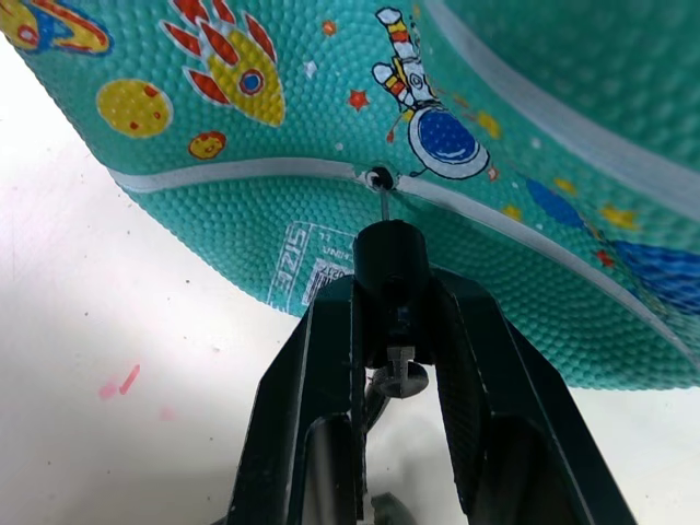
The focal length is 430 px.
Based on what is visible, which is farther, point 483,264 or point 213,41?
point 483,264

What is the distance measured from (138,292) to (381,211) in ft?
0.421

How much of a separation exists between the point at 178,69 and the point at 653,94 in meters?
0.079

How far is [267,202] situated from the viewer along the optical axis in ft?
0.369

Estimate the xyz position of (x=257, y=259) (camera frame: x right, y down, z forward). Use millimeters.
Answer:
(-25, 1, 115)

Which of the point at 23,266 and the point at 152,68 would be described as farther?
the point at 23,266

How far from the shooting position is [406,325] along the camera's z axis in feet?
0.289

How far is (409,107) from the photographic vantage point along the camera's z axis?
0.331ft

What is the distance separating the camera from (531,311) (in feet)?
0.334

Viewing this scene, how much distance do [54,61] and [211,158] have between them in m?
0.035

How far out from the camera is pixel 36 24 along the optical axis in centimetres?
7.0

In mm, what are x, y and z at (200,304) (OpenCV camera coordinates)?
(-64, 20, 181)

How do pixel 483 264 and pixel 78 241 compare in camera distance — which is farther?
pixel 78 241

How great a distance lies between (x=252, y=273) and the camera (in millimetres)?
116

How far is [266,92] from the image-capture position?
0.098 meters

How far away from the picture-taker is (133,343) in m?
0.185

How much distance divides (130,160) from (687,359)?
0.125m
